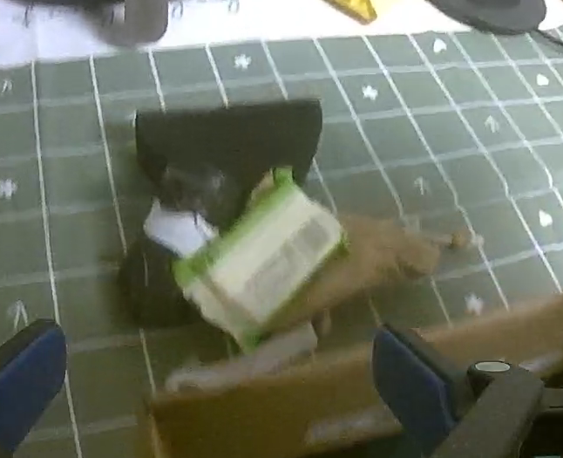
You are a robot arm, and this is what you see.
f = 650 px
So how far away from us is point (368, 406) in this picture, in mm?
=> ~243 millimetres
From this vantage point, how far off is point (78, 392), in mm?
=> ~346 millimetres
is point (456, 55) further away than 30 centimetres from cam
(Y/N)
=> Y
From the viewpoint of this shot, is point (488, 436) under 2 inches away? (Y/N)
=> N
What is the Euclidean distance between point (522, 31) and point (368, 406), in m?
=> ~0.502 metres
